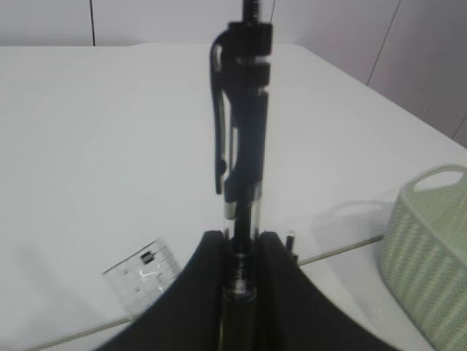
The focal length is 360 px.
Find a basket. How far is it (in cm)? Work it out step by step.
Pixel: (424, 252)
Endpoints: (423, 173), (423, 333)
Span in the image = 333 - 173 = 160 px
Real span ~ 13.2 cm
Depth = focal length * real span / span in the image = 360 * 13.2 / 160 = 29.7 cm
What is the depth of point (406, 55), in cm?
108.2
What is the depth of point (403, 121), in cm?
63.3
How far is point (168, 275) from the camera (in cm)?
16.4
